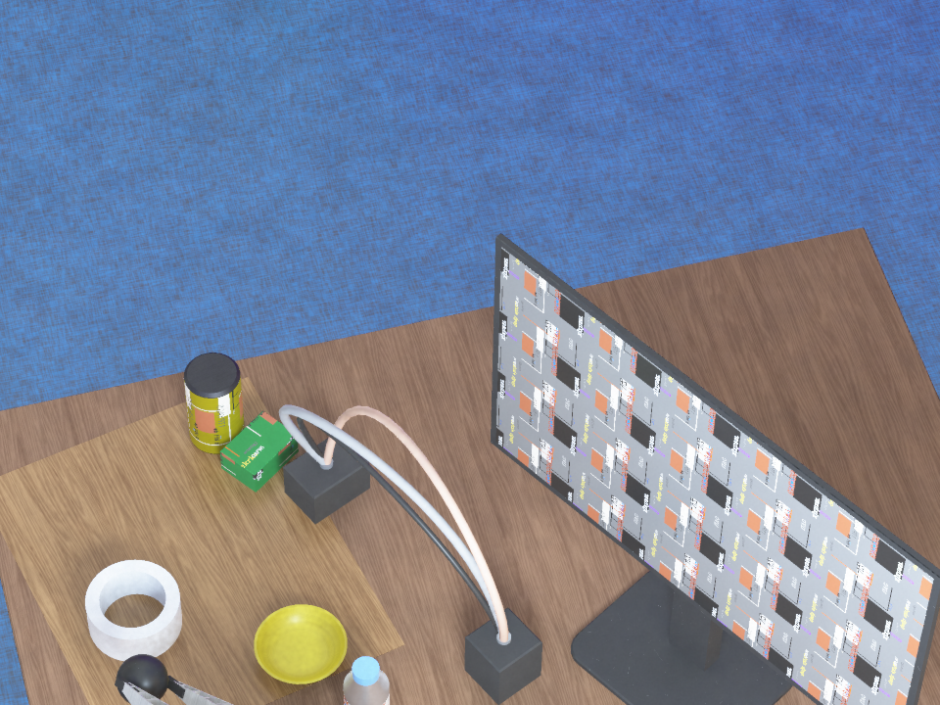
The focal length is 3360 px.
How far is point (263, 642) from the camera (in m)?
3.83
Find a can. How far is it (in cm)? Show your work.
Position in the image: (213, 400)
Opposite edges: (187, 405), (242, 401)
Span in the image = sqrt((242 - 187)**2 + (405 - 401)**2) = 55 px
True span ~ 6.5 cm
Depth = focal length * true span / span in the image = 3360 * 6.5 / 55 = 397.1 cm
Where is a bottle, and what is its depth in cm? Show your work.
Position in the image: (366, 683)
Opposite edges: (345, 680), (388, 680)
Span in the image = 388 - 345 = 43 px
True span ~ 4.7 cm
Depth = focal length * true span / span in the image = 3360 * 4.7 / 43 = 367.3 cm
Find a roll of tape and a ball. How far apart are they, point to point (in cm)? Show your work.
Roll of tape: at (122, 586), depth ~ 386.0 cm
Ball: at (145, 675), depth ~ 360.9 cm
Offset across the image ~ 9.3 cm
Depth offset = 386.0 - 360.9 = 25.1 cm
Total distance = sqrt(offset across the image**2 + depth offset**2) = sqrt(9.3**2 + 25.1**2) = 26.8 cm
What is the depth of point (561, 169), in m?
5.33
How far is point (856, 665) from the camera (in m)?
3.52
